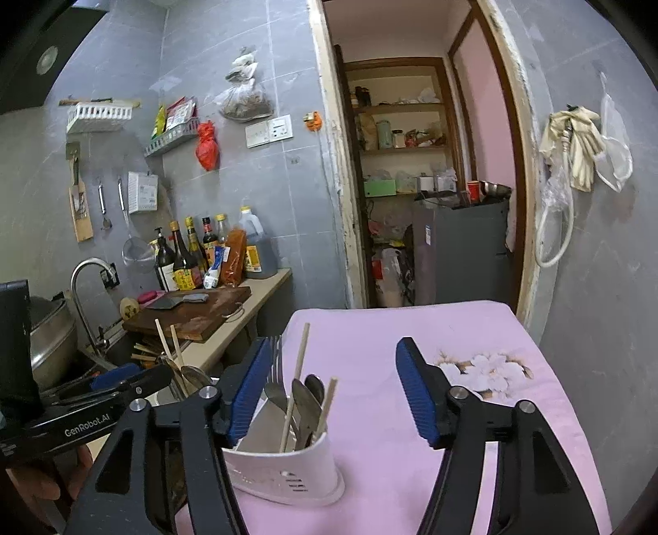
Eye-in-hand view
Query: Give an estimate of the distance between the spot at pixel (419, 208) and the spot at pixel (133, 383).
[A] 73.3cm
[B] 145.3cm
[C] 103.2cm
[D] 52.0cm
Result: B
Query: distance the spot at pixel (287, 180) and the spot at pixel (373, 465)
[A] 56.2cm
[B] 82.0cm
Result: B
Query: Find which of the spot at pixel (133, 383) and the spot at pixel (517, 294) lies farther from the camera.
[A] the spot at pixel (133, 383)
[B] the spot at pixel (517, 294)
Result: B
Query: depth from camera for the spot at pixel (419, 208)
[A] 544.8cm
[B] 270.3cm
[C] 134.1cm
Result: C
